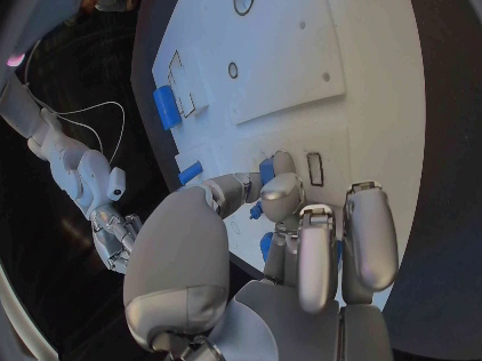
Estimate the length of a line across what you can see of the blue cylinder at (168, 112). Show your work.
Physical size ≈ 5.8 cm
Edge pixels: (160, 87), (173, 126)
Size in pixels = sqrt((173 - 160)^2 + (126 - 87)^2) = 41 px
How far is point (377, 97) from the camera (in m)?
0.07
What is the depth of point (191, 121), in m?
0.22
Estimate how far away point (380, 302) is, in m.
0.13
